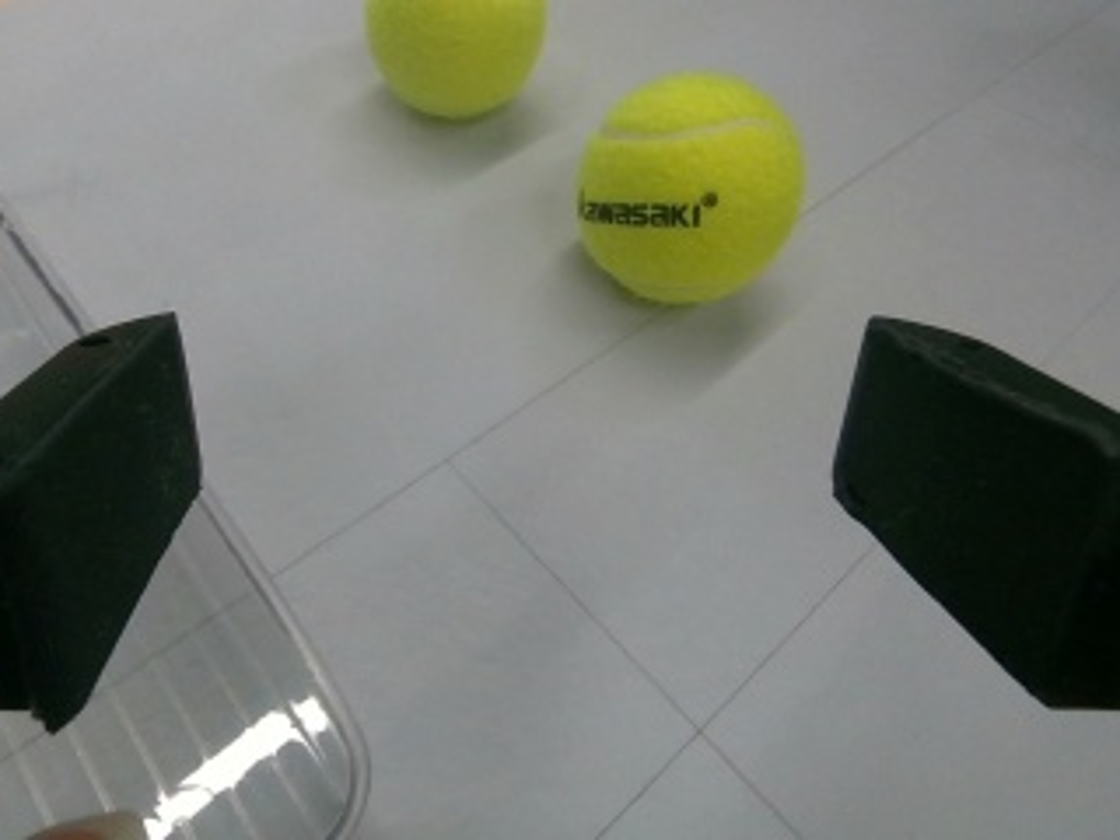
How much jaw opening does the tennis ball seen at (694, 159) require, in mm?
60 mm.
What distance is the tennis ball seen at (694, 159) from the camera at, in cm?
20.0 cm.
